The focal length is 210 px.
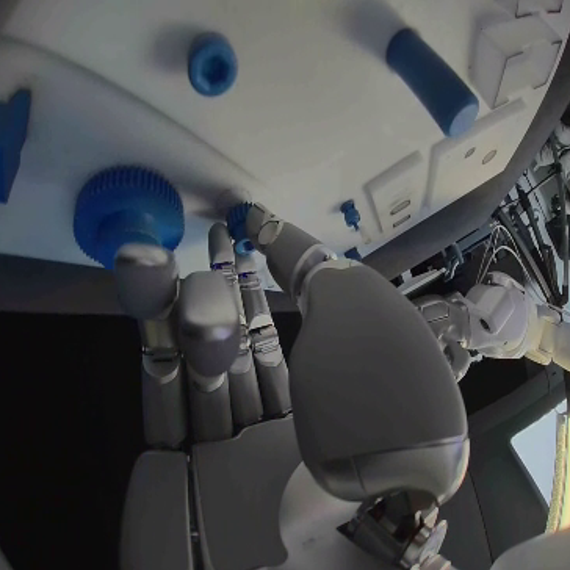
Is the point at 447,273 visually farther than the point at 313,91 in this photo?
Yes

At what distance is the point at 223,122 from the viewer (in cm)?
6.8

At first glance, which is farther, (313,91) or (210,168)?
(210,168)

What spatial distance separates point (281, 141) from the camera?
8.7 cm

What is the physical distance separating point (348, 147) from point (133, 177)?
0.355 feet

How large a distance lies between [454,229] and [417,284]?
1239 millimetres

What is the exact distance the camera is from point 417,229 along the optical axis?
294mm

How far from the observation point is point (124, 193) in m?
0.075

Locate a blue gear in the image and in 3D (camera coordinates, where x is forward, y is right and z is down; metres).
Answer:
[124,210], at (0.080, -0.075, -0.028)

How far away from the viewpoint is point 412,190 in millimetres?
167

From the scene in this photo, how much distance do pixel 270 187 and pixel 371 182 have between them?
0.092m

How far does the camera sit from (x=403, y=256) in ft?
1.357

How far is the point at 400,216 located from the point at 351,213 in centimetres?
8.5

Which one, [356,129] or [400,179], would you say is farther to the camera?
[400,179]

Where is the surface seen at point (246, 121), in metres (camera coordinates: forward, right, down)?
(0.072, -0.015, -0.051)

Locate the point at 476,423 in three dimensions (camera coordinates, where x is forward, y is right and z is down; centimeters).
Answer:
(168.8, 234.2, 136.0)

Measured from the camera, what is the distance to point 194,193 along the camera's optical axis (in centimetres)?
10.7

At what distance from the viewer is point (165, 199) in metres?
0.090
